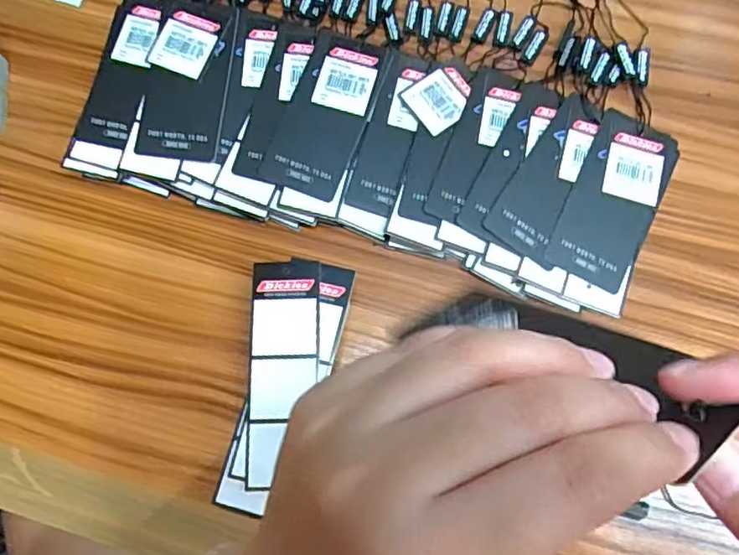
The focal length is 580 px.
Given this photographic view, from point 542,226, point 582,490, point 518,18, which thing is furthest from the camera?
point 518,18

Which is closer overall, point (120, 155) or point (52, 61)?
point (120, 155)

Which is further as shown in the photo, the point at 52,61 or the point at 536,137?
the point at 52,61

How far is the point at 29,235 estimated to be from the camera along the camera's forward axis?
14.39 inches

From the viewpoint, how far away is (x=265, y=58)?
0.375 m

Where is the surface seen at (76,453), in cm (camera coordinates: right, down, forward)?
(-16.3, 9.8, 32.6)

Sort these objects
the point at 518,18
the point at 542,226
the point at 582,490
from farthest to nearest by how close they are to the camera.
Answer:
1. the point at 518,18
2. the point at 542,226
3. the point at 582,490

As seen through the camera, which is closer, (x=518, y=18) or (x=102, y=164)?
(x=102, y=164)

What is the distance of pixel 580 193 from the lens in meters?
0.350

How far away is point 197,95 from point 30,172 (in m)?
0.125

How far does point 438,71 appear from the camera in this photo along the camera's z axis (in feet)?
1.211

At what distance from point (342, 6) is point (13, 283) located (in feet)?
0.917

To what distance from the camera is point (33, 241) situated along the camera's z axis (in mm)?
364

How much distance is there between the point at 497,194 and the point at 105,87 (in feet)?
0.834

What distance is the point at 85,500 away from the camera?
12.46 inches

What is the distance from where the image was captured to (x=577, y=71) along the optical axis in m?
0.383

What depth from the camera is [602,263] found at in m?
0.343

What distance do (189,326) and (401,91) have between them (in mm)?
193

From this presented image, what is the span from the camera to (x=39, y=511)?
0.315m

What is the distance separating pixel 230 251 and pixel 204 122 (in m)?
0.082

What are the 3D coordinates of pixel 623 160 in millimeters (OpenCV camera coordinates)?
(154, -71, 355)

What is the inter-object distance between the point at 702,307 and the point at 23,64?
1.544ft

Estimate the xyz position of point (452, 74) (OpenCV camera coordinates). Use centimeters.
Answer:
(5.2, -12.9, 37.0)
